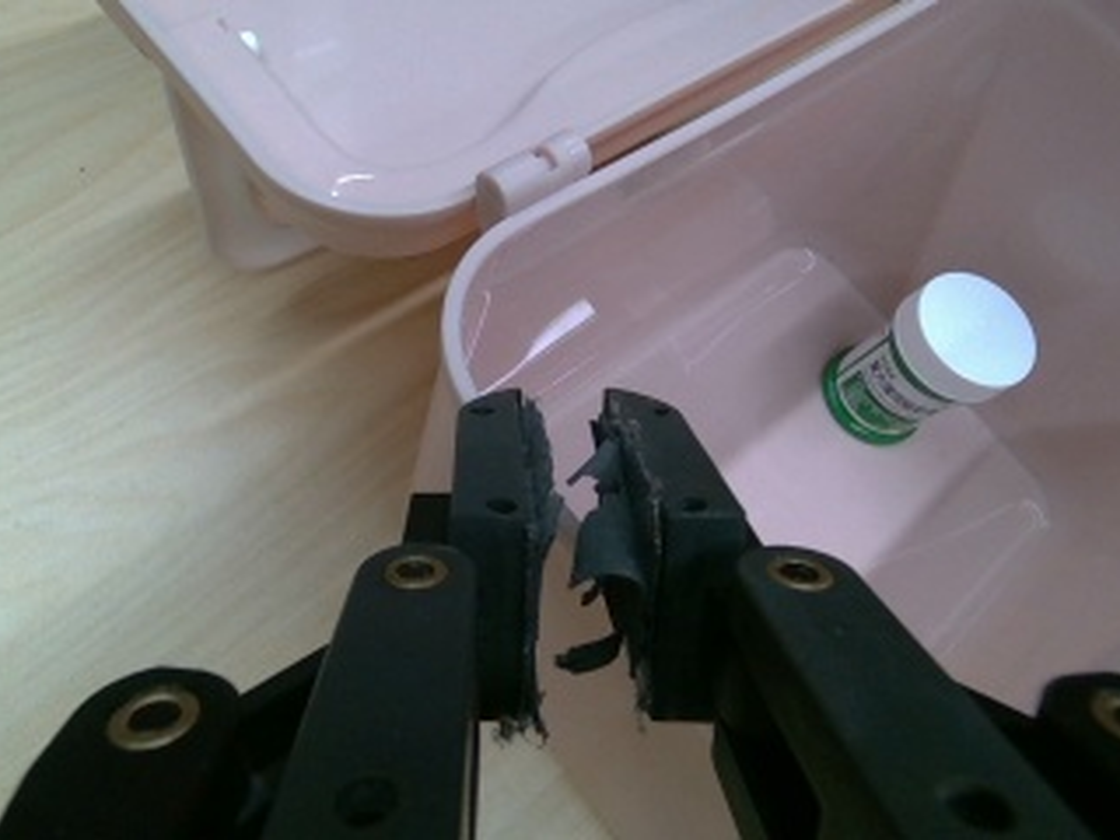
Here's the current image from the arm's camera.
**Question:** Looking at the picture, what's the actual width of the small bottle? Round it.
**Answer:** Best guess: 3 centimeters.

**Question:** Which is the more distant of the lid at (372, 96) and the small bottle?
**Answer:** It's the small bottle.

